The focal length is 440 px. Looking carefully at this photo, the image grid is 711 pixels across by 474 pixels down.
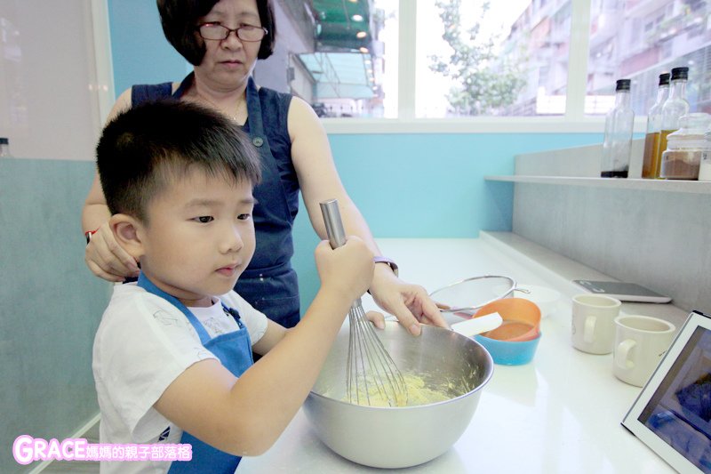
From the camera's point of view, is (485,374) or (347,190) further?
(347,190)

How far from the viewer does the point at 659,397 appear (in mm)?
612

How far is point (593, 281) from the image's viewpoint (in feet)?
4.28

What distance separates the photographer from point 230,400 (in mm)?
457

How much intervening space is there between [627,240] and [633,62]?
63.5 inches

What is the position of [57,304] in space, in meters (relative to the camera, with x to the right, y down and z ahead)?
(-1.19, 0.27, 1.78)

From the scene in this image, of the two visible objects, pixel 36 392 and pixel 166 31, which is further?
pixel 36 392

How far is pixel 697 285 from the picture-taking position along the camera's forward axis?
101cm

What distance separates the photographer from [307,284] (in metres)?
2.07

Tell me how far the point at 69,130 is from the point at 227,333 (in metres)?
2.01

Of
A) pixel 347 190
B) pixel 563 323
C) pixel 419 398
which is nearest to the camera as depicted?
pixel 419 398

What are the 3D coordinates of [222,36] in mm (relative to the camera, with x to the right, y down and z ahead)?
(-267, -403, 893)

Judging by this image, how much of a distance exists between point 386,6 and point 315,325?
94.2 inches

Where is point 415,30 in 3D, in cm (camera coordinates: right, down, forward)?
(33, -113, 243)

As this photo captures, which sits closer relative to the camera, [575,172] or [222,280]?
[222,280]

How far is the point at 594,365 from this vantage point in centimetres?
84

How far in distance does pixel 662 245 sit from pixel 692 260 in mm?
120

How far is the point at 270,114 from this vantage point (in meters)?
0.99

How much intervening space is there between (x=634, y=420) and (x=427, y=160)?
75.8 inches

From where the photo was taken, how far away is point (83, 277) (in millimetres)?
1932

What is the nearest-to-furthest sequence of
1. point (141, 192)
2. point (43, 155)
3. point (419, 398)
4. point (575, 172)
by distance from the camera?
point (141, 192), point (419, 398), point (575, 172), point (43, 155)

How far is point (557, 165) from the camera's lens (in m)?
1.70

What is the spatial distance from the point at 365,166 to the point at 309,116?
1.45m
